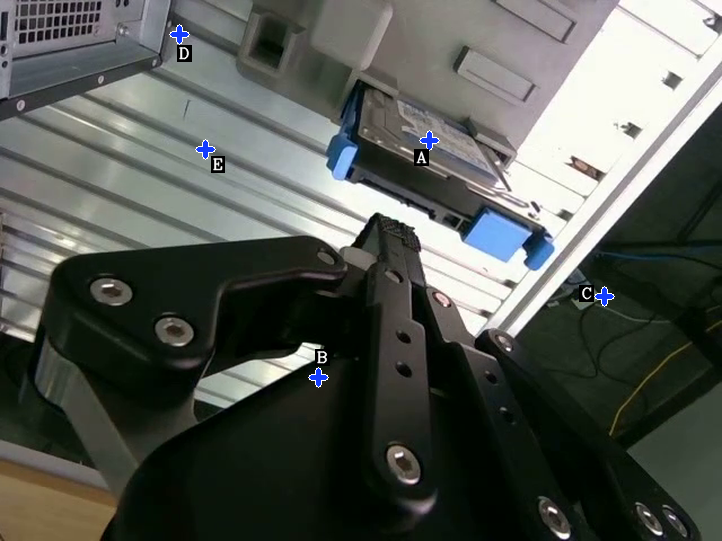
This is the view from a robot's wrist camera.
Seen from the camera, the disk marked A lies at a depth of 23.9 cm.
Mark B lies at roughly 8.4 cm from the camera.
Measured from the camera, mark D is 31.7 cm away.
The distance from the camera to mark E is 36.2 cm.
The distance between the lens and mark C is 136.1 cm.
